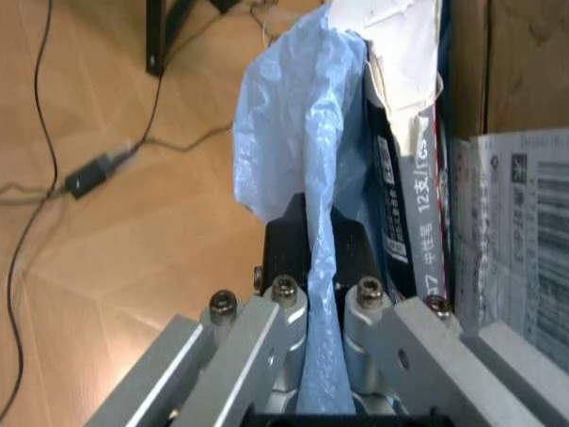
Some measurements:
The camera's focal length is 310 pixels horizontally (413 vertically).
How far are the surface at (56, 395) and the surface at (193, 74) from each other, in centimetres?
Roughly 90.8 centimeters in a straight line.

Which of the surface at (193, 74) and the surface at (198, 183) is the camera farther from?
The surface at (193, 74) is further away.

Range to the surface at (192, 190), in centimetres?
Maybe 100.9 centimeters.

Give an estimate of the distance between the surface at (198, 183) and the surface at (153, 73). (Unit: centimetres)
Roughly 38.2 centimeters.

